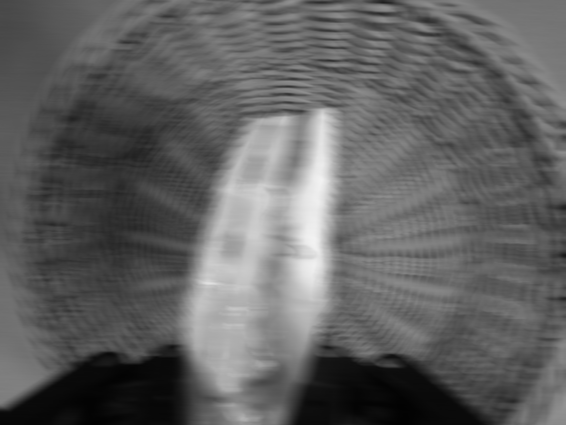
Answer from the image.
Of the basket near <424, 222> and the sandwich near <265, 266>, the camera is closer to the sandwich.
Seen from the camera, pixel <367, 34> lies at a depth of seven inches.
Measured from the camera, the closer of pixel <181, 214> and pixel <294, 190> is pixel <294, 190>.
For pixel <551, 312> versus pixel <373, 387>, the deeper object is pixel <551, 312>.
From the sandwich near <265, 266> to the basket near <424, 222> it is four inches.
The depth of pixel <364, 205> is eight inches.
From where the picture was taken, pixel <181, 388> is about four inches away.
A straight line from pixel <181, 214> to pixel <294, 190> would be four inches long.
